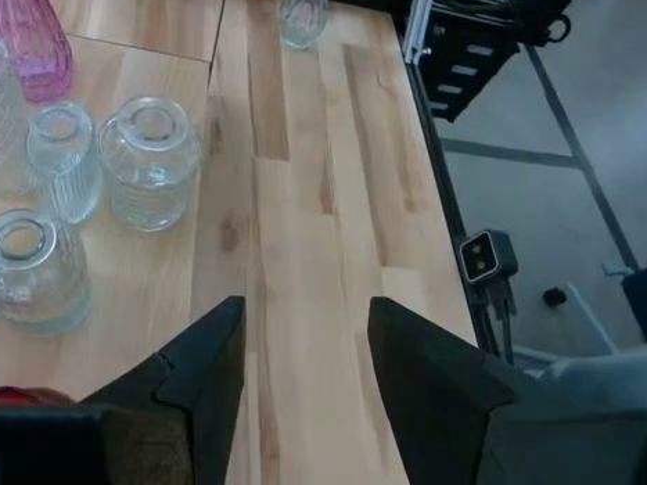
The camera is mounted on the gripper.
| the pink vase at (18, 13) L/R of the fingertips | Left. |
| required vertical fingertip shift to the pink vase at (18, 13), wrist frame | Up by 10.3 cm. |
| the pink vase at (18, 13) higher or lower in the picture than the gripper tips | Higher. |
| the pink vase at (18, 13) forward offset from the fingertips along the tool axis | 28.3 cm. |
